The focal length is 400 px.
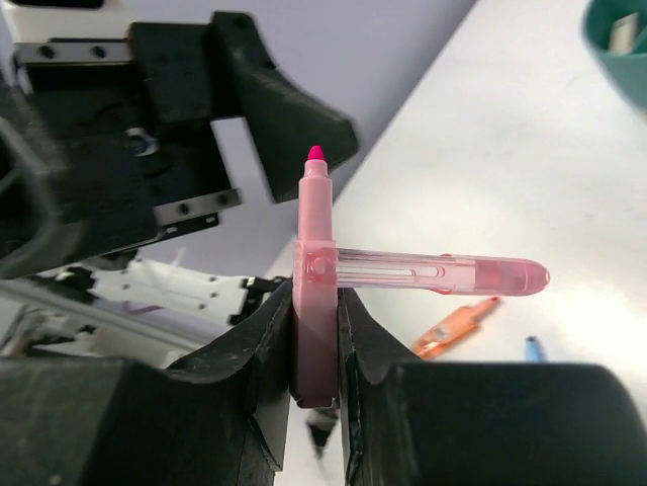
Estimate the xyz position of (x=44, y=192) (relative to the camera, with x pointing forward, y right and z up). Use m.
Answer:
(0.092, -0.068, 0.011)

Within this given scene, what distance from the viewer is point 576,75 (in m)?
0.443

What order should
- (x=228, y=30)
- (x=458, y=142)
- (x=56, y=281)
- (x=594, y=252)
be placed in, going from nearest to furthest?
1. (x=228, y=30)
2. (x=594, y=252)
3. (x=56, y=281)
4. (x=458, y=142)

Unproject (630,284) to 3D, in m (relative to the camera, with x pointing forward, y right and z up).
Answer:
(0.310, 0.235, -0.035)

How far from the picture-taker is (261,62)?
0.619 ft

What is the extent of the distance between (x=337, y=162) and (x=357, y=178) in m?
0.587

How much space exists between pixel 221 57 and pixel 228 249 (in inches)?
23.62

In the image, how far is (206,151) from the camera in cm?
20.9

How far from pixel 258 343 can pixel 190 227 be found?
0.125m

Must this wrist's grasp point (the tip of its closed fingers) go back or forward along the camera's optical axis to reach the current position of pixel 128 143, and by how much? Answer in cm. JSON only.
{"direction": "forward", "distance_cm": 2.4}

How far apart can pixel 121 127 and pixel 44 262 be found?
83 millimetres

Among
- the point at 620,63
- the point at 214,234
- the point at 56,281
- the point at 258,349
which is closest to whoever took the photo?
the point at 258,349

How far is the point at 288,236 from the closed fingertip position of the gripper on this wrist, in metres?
0.657

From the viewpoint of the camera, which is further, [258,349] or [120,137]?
[120,137]

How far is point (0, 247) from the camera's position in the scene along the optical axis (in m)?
0.138

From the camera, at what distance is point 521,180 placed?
0.438 metres

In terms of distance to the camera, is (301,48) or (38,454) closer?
(38,454)

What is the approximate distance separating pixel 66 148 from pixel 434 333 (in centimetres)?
36.7

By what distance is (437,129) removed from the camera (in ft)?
1.985

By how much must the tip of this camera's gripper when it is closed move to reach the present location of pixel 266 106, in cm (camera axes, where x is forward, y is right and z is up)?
(2.6, -2.3, 7.8)

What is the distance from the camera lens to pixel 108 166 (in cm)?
16.6

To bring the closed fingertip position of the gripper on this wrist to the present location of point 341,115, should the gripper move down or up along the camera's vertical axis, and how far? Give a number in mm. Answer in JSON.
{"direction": "up", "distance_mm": 63}

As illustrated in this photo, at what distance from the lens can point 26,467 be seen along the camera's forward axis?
0.029 meters

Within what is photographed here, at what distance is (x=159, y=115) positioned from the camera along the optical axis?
18.2 centimetres

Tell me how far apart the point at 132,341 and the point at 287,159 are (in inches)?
41.15

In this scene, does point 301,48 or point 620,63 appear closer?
point 620,63

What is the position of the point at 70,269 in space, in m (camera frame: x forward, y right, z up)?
(0.479, -0.320, -0.036)
